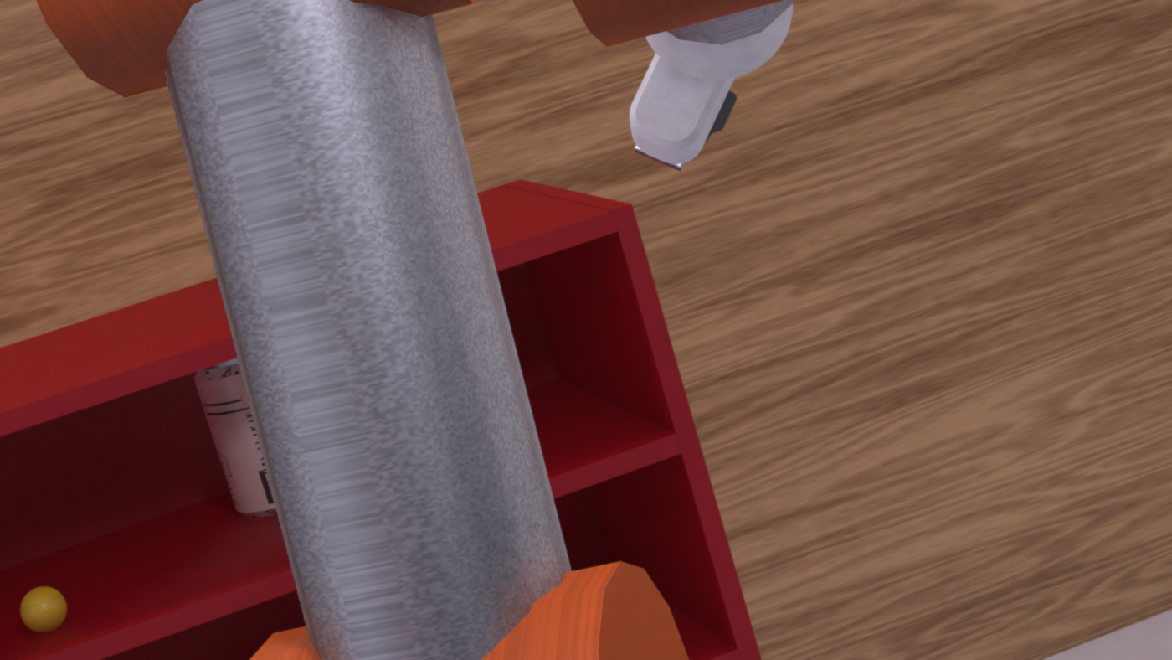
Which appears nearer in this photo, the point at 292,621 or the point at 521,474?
the point at 521,474

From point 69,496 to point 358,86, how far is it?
1.391 meters

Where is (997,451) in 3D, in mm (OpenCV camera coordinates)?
(463, 136, 3016)

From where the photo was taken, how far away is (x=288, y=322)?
0.667m

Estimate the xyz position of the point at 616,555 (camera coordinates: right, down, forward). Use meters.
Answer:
(0.024, 0.178, 2.108)

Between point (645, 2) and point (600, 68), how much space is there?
6.311 feet

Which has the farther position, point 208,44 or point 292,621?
point 292,621

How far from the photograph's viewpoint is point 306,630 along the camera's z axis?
0.712 meters

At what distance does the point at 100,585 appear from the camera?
1856 millimetres

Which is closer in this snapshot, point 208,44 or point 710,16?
point 208,44

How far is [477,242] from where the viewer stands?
68.4 cm

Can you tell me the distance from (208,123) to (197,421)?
1.372 m

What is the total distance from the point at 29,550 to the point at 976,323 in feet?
4.331

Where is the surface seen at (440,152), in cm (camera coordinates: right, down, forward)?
(-3.7, -4.5, 67.7)

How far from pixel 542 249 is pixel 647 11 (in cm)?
85.0

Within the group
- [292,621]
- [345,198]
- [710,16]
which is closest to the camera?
[345,198]

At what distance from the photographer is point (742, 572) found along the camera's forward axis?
2.948 meters

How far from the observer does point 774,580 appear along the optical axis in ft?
9.708

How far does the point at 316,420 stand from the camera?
2.191ft

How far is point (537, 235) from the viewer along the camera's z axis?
1772 millimetres

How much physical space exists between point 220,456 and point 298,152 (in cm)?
128.6

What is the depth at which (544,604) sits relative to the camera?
0.675 m

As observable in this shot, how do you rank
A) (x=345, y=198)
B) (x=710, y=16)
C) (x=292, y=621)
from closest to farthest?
(x=345, y=198), (x=710, y=16), (x=292, y=621)
